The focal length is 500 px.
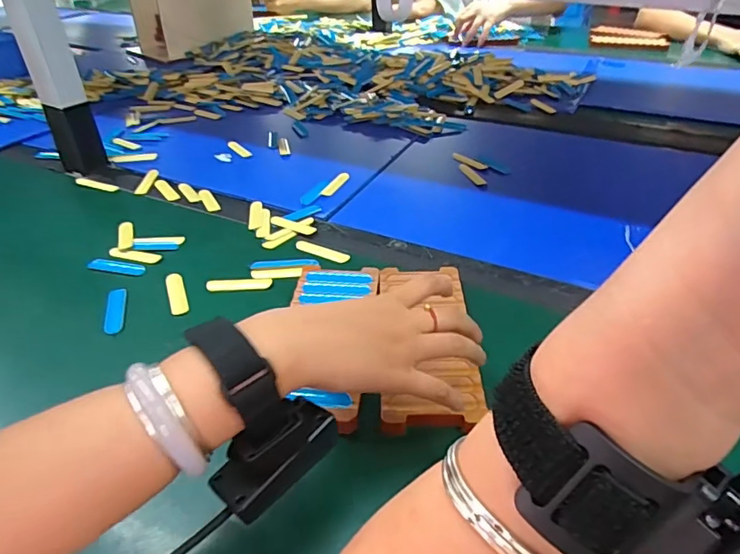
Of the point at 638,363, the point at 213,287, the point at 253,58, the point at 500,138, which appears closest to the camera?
the point at 638,363

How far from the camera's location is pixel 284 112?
84.6 cm

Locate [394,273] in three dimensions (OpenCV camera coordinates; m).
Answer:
(0.023, -0.003, 0.473)

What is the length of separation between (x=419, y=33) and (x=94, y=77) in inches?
29.56

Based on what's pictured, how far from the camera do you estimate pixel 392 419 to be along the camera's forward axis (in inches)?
13.68

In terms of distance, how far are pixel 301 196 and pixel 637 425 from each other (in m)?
0.524

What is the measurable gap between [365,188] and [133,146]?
1.202 ft

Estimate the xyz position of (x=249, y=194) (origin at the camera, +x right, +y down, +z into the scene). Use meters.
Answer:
(-0.149, -0.102, 0.624)

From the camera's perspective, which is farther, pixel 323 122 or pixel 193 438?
pixel 323 122

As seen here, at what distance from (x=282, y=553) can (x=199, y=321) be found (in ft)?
0.713

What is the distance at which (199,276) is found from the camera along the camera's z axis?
49.5 centimetres

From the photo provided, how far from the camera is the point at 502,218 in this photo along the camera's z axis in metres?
0.560

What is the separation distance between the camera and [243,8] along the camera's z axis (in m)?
1.188

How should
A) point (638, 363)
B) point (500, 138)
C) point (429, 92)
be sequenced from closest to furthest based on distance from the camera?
point (638, 363), point (500, 138), point (429, 92)

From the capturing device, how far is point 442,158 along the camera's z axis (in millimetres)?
697

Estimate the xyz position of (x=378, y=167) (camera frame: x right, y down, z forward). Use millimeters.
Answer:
(12, -149, 683)

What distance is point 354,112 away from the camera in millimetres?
807

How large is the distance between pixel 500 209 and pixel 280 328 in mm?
380

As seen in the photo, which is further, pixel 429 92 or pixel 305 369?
pixel 429 92

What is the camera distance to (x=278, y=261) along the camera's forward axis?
51.1 centimetres

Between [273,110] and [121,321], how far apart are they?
20.74 inches

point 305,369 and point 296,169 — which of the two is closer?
point 305,369

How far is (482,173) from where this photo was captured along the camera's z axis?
26.00 inches
